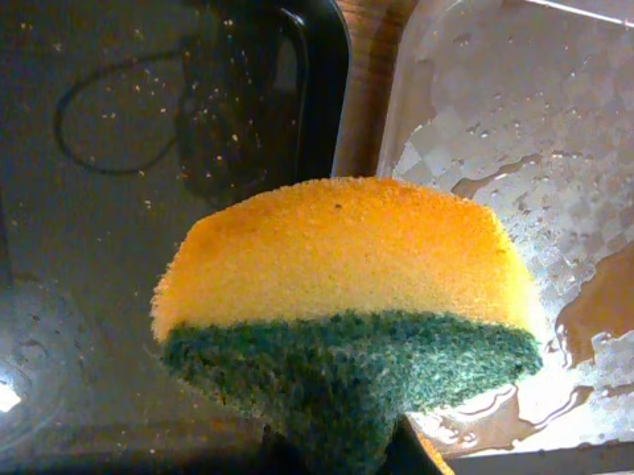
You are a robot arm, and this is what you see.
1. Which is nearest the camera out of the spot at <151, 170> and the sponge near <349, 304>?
the sponge near <349, 304>
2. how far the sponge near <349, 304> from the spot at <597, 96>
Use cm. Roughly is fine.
around 21 cm
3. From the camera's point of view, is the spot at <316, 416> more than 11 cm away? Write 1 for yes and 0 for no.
0
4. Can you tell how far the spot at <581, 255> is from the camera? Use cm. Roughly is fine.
around 24 cm
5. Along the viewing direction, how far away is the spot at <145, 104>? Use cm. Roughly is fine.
around 17 cm
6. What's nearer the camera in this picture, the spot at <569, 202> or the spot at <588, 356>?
the spot at <569, 202>
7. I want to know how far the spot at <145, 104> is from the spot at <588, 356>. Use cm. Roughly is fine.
around 30 cm
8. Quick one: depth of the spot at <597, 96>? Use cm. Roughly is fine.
around 20 cm
